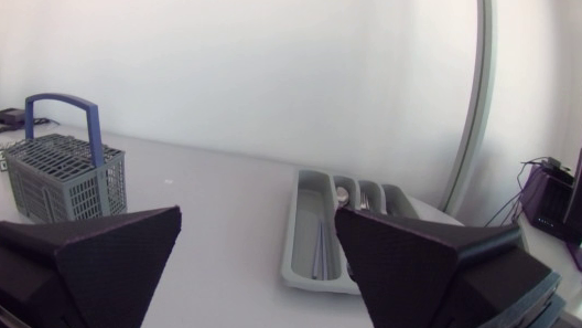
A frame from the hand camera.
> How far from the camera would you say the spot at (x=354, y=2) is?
0.665 meters
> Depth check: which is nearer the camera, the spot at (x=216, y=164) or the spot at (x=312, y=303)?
the spot at (x=312, y=303)
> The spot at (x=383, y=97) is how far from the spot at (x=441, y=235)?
0.806 meters
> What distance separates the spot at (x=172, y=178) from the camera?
0.553 meters
